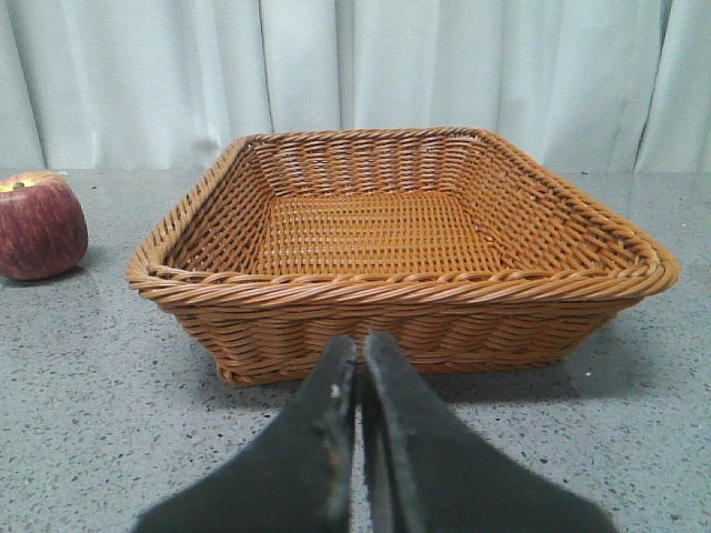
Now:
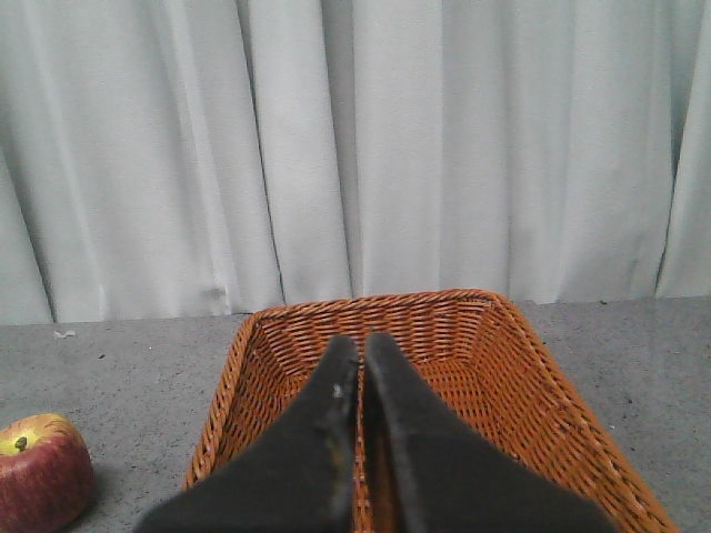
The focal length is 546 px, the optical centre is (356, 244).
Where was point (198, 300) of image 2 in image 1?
[190, 152]
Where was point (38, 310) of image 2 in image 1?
[30, 153]
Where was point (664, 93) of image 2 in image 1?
out of view
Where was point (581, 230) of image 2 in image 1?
[569, 93]
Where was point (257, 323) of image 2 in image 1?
[249, 144]
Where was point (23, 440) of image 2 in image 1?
[21, 184]
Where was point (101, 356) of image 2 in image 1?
[93, 187]
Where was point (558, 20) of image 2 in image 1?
out of view
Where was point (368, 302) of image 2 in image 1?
[358, 133]
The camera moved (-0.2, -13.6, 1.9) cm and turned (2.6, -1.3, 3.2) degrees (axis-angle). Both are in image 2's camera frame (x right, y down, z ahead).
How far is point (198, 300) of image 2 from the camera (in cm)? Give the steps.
Match in image 1: (190, 152)
Lens distortion: small
Corrected for the turn = (190, 152) rotated by (-2.6, 1.3, -3.2) degrees = (200, 187)
Shift in y = 187 - 300 = -113 px
Pixels from centre = 187 - 244 = -57 px
Depth = (focal length * move down - pixels from centre * move ahead) / shift = (546 * (-13.6) - (-57) * 1.9) / (-113) = (-7425.6 - (-108.3)) / (-113) = -7317.3 / (-113) = 64.8 cm
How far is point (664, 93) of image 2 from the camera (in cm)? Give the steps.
Match in image 1: out of view, so can't triangulate
Depth by eye ≈ 54.9 cm
